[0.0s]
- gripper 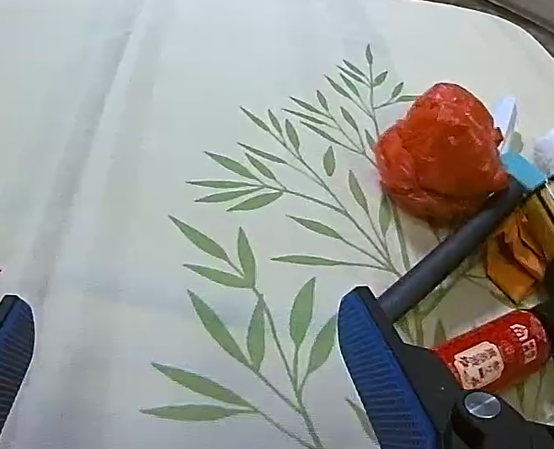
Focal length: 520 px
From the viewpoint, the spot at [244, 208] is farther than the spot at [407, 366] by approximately 0.102 meters.
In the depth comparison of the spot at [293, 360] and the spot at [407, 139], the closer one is the spot at [293, 360].
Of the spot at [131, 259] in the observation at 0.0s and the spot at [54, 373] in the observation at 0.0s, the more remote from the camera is the spot at [131, 259] in the observation at 0.0s.
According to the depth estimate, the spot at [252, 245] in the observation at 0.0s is 0.183 meters from the camera.
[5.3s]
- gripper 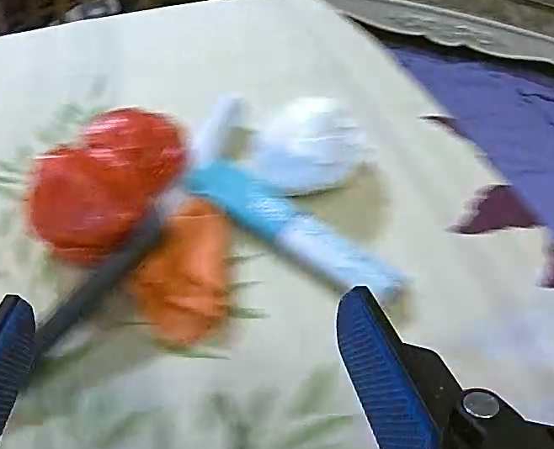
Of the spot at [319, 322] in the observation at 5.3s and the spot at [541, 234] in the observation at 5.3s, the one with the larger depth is the spot at [541, 234] in the observation at 5.3s.
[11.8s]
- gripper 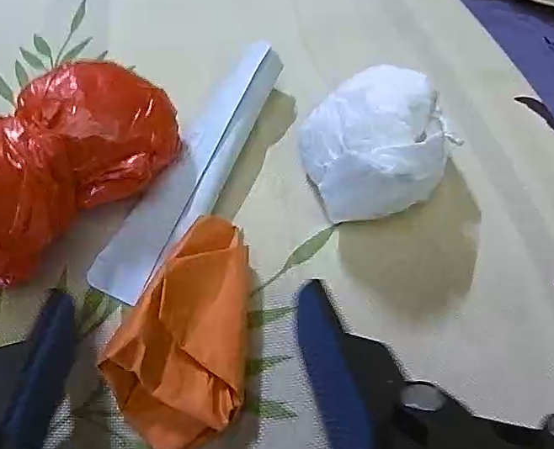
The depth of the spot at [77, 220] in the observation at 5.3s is 0.163 meters.
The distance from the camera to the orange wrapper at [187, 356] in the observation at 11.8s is 0.111 meters.
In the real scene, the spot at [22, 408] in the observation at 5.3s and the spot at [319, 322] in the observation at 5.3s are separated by 0.104 meters, point to point.
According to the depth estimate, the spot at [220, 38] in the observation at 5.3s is 0.322 meters from the camera.
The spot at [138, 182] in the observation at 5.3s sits 0.175 meters from the camera.
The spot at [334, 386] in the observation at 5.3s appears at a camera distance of 0.161 meters.
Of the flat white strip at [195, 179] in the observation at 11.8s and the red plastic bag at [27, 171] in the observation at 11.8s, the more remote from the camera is the flat white strip.
